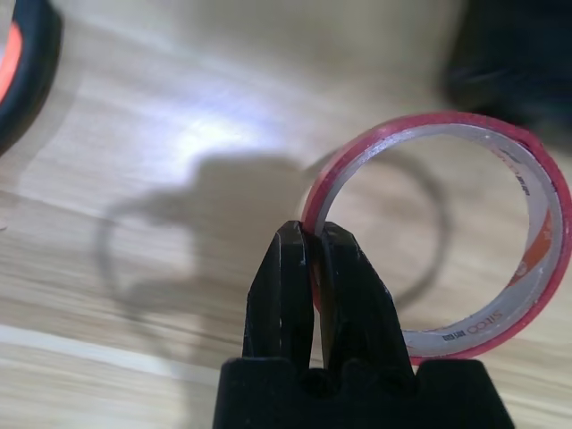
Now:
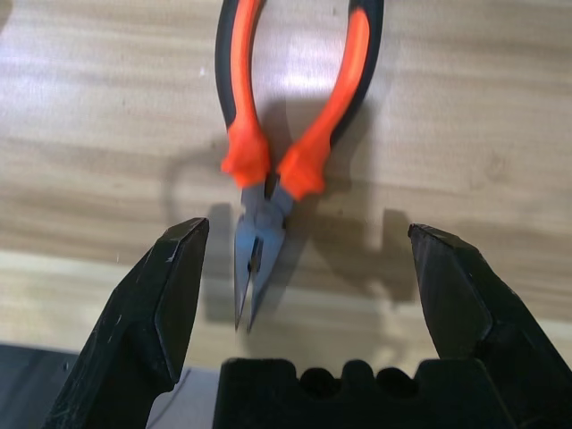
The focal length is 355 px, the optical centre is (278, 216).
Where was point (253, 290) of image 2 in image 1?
out of view
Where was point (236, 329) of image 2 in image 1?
out of view
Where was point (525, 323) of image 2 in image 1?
on the gripper
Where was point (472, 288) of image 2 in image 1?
on the gripper
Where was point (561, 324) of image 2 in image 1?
hidden
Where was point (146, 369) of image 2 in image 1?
on the gripper
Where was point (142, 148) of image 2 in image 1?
out of view
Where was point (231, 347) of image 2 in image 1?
out of view
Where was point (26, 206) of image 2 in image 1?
out of view
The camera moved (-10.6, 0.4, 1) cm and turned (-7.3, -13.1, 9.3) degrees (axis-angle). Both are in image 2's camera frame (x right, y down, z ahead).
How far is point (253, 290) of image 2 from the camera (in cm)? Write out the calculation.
Match in image 1: out of view, so can't triangulate
Estimated depth ≈ 17.7 cm
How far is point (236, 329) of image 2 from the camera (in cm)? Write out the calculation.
Match in image 1: out of view, so can't triangulate
Estimated depth ≈ 18.7 cm
